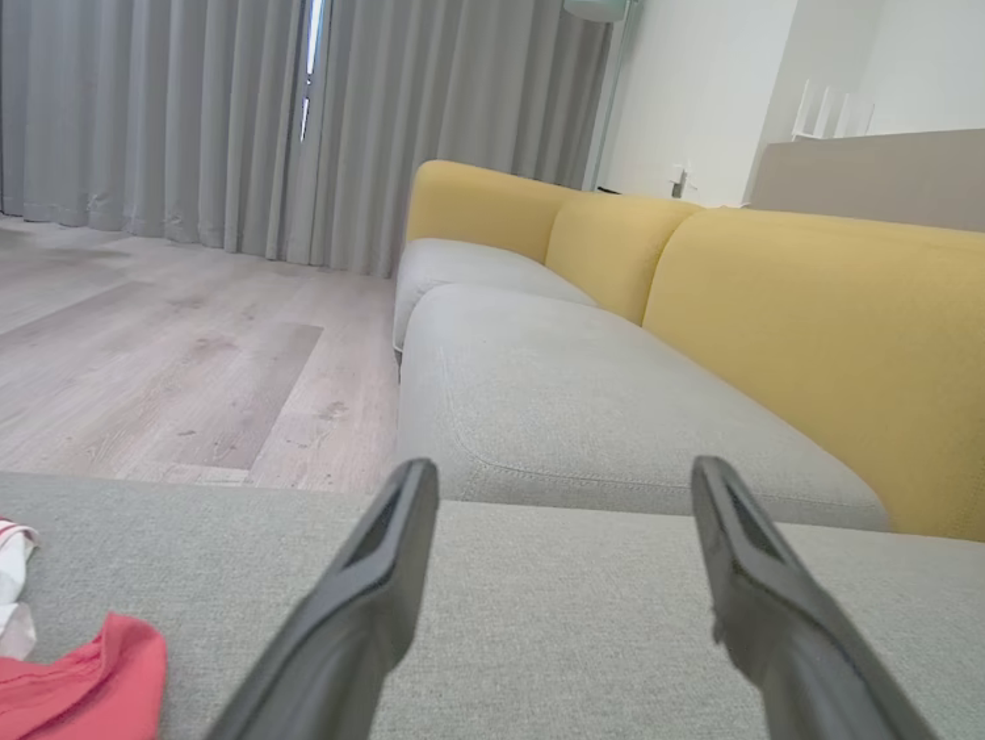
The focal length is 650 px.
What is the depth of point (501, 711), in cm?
26.4
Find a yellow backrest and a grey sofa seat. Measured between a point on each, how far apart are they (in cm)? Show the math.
Yellow backrest: at (976, 360), depth ≈ 75.9 cm
Grey sofa seat: at (562, 413), depth ≈ 74.2 cm
Offset in the image plane ≈ 49.8 cm
Depth offset = 75.9 − 74.2 = 1.7 cm
Distance = √(offset in the image plane² + depth offset²) = √(49.8² + 1.7²) = 49.8 cm
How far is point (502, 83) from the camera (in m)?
3.332
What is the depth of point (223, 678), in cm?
25.1
